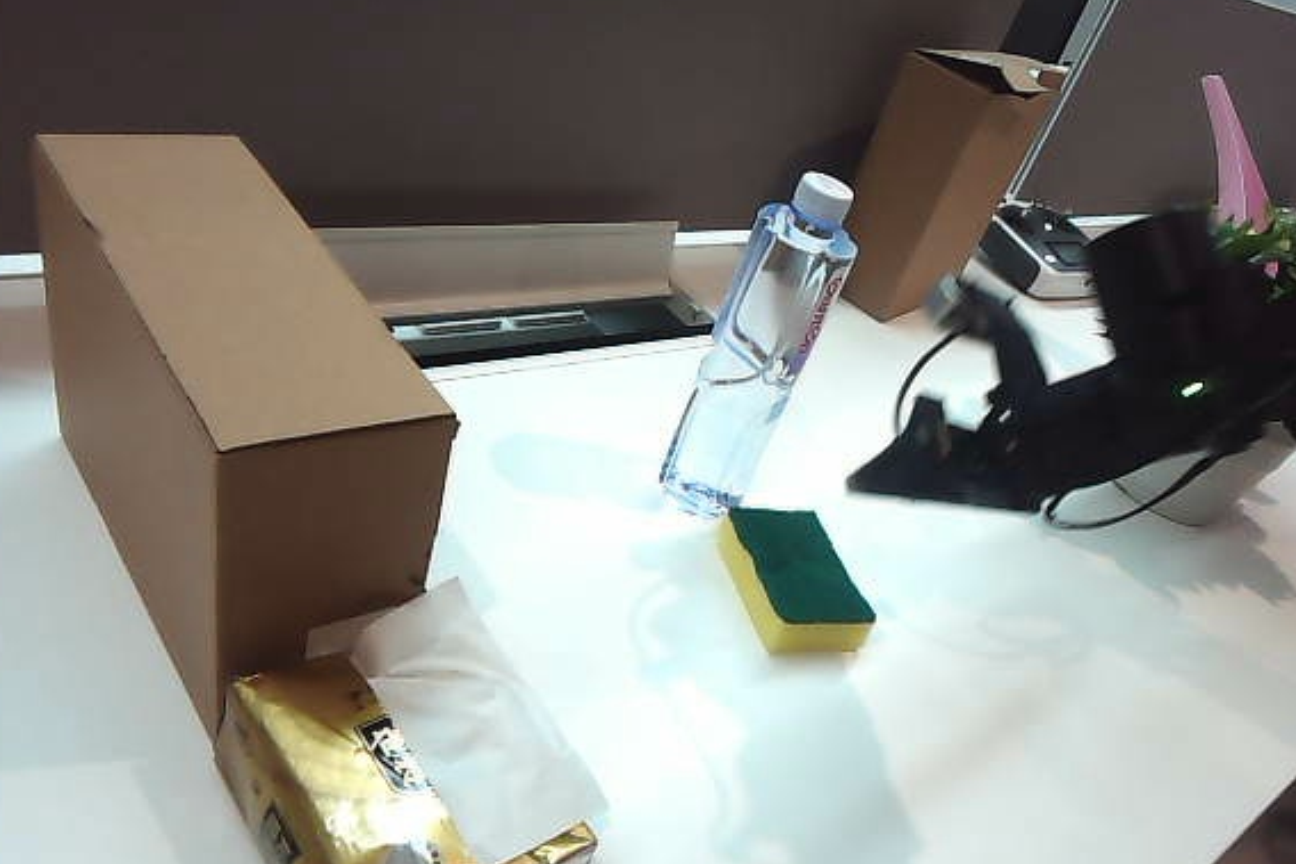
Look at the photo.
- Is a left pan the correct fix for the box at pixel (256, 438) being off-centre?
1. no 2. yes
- 2
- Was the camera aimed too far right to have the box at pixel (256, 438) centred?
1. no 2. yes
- 2
